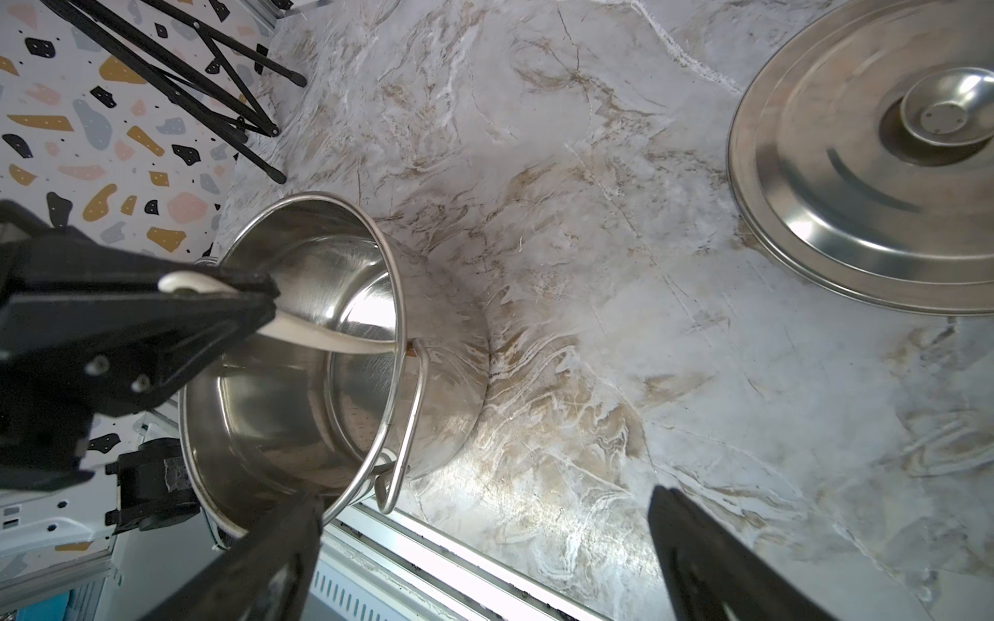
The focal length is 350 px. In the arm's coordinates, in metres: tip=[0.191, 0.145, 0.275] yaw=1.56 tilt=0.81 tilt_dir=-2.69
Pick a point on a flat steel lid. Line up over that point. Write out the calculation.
Flat steel lid: at (861, 215)
Spot straight below the gripper: (609, 432)
Error right in the picture ~ 0.199 m
Error up in the picture ~ 0.158 m
Picture right, in the arm's axes = (cos(yaw), sin(yaw)) = (cos(1.56), sin(1.56)) = (0.011, 1.000)
Picture up, in the arm's axes = (-sin(yaw), cos(yaw)) = (-1.000, 0.011)
Move = error right * picture right + error up * picture up = 0.199 * (0.011, 1.000) + 0.158 * (-1.000, 0.011) = (-0.156, 0.201) m
New position = tip + move = (0.191, 0.145) + (-0.156, 0.201) = (0.035, 0.346) m
Distance to move = sqrt((-0.156)**2 + 0.201**2) = 0.254 m
Lined up before moving (within 0.02 m)? 0.254 >= 0.02, so no
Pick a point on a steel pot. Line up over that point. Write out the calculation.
Steel pot: at (301, 425)
Spot straight below the gripper: (609, 432)
Error right in the picture ~ -0.334 m
Error up in the picture ~ -0.002 m
Picture right, in the arm's axes = (cos(yaw), sin(yaw)) = (cos(1.56), sin(1.56)) = (0.011, 1.000)
Picture up, in the arm's axes = (-sin(yaw), cos(yaw)) = (-1.000, 0.011)
Move = error right * picture right + error up * picture up = -0.334 * (0.011, 1.000) + (-0.002) * (-1.000, 0.011) = (-0.002, -0.334) m
New position = tip + move = (0.191, 0.145) + (-0.002, -0.334) = (0.189, -0.189) m
Distance to move = sqrt((-0.002)**2 + (-0.334)**2) = 0.334 m
Lined up before moving (within 0.02 m)? 0.334 >= 0.02, so no
